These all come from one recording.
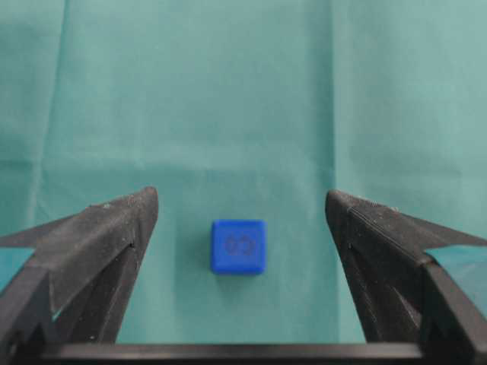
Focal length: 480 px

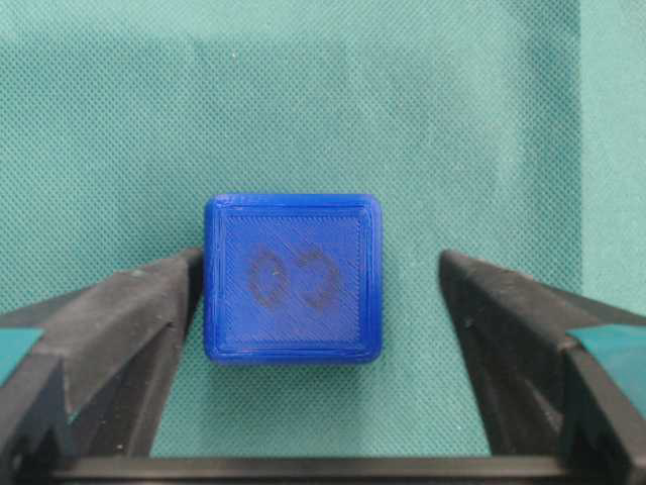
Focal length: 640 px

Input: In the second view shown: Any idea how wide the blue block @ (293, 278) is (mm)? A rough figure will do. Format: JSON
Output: {"value_mm": 38}
